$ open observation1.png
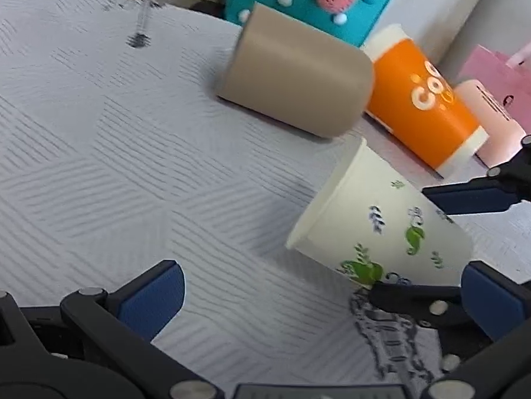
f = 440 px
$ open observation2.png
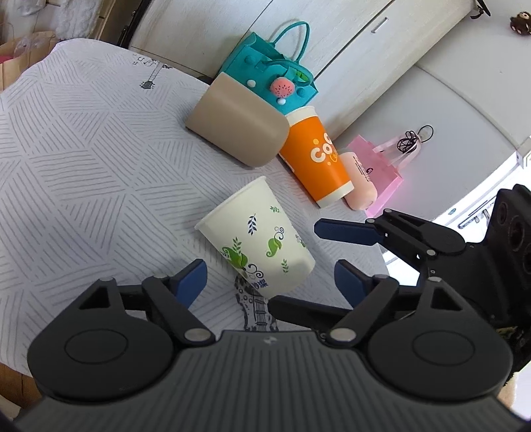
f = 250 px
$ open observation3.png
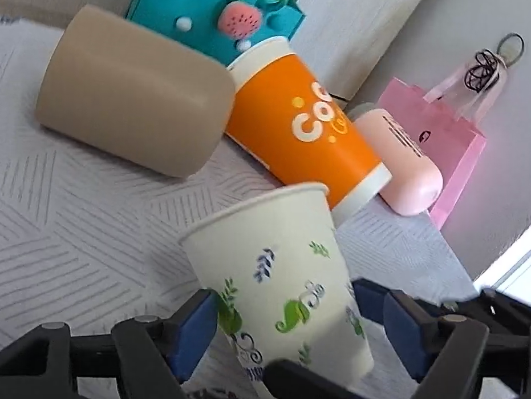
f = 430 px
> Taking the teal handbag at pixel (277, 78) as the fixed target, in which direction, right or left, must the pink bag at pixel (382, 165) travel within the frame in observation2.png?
left
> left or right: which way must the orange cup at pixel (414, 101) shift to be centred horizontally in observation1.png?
left
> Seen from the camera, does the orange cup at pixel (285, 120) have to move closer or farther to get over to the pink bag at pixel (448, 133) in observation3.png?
farther
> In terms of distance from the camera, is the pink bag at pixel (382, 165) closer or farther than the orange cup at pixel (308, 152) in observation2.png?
farther
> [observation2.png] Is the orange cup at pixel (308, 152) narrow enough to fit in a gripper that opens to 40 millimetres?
no
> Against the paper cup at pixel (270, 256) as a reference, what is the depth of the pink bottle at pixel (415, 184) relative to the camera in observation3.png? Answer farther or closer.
farther
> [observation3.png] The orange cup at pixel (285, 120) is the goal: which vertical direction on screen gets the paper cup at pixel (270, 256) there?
up
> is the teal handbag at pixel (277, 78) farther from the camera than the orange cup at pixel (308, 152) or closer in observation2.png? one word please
farther
